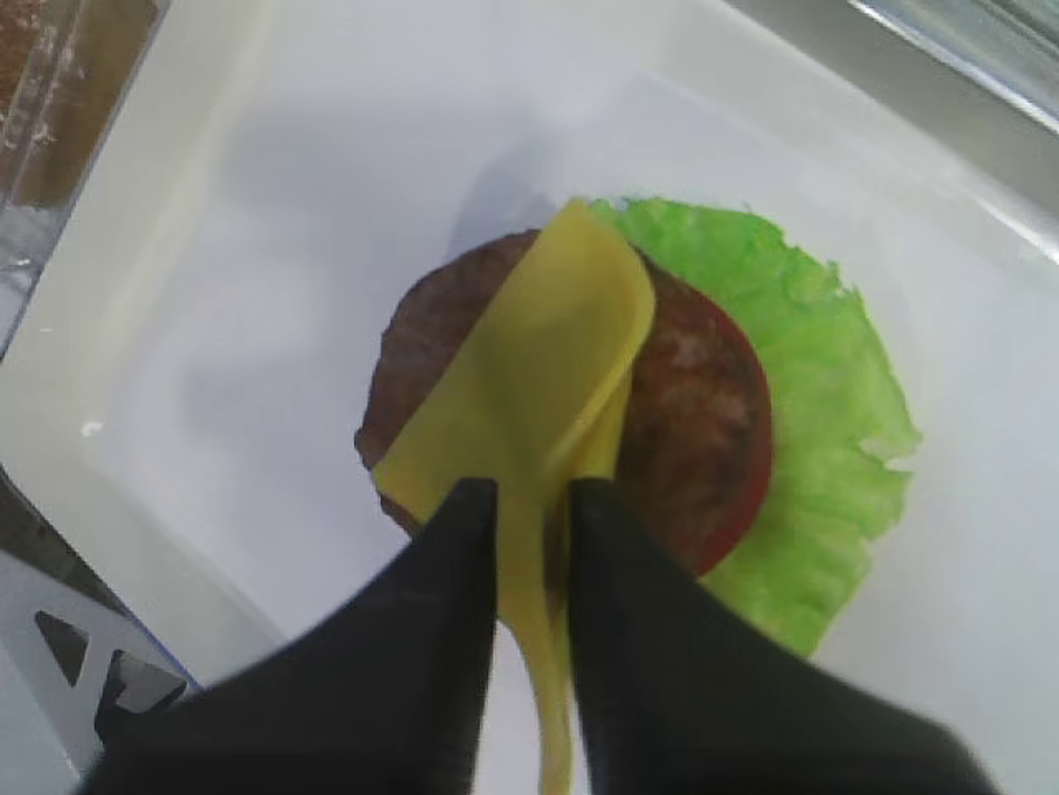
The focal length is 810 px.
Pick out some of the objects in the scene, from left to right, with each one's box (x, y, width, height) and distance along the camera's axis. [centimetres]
- clear plastic container: [0, 0, 169, 351]; 23.5 cm
- brown burger patty: [356, 230, 413, 341]; 16.6 cm
- green lettuce leaf: [592, 199, 328, 455]; 17.8 cm

